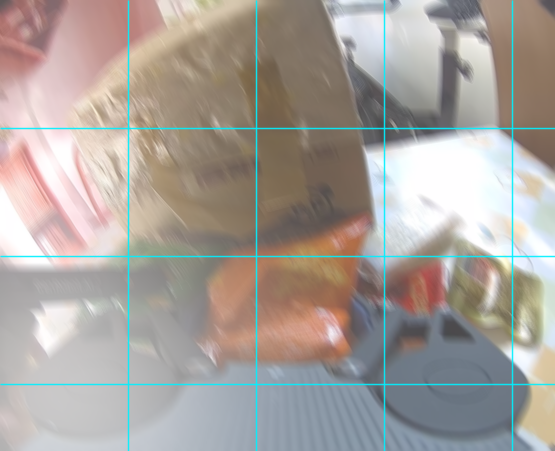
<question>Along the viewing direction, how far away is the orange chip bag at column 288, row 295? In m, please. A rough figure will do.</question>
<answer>0.11 m</answer>
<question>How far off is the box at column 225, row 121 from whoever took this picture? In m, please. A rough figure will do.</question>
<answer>0.18 m</answer>
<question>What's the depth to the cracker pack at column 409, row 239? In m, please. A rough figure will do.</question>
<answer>0.18 m</answer>
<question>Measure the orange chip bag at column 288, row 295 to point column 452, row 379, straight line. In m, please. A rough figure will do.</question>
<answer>0.08 m</answer>
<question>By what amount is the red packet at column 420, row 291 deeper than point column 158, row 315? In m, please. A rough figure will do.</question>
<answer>0.07 m</answer>
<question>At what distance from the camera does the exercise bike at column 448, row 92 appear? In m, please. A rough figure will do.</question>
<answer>0.63 m</answer>
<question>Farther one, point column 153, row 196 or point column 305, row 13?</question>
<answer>point column 153, row 196</answer>
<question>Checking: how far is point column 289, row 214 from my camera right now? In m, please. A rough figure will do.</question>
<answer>0.22 m</answer>
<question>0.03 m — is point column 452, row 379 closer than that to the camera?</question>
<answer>no</answer>
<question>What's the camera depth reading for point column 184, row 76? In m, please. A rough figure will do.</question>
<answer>0.16 m</answer>
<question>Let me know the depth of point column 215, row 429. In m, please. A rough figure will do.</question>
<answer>0.04 m</answer>
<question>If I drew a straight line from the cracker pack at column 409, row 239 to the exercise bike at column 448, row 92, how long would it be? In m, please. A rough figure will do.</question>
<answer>0.79 m</answer>
